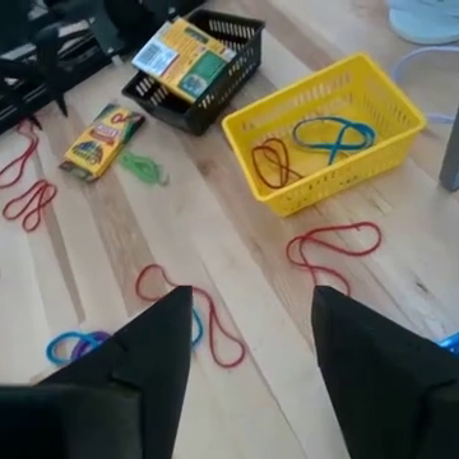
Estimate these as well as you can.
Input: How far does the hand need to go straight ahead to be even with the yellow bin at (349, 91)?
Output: 349mm more.
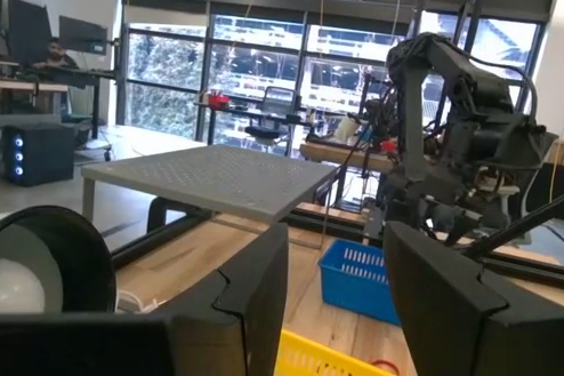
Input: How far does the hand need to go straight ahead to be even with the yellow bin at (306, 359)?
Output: 152mm more.
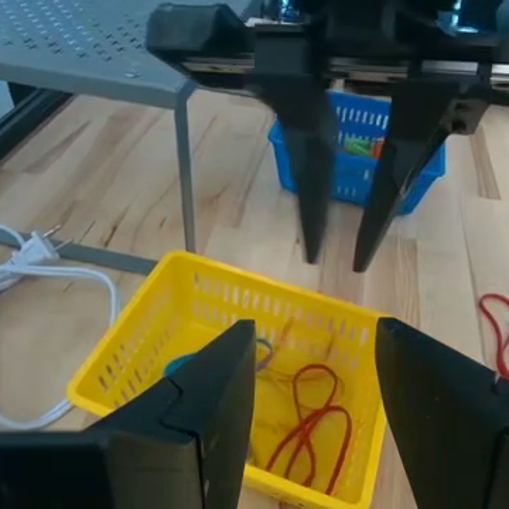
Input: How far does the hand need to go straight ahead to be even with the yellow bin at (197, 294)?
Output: 182mm more.
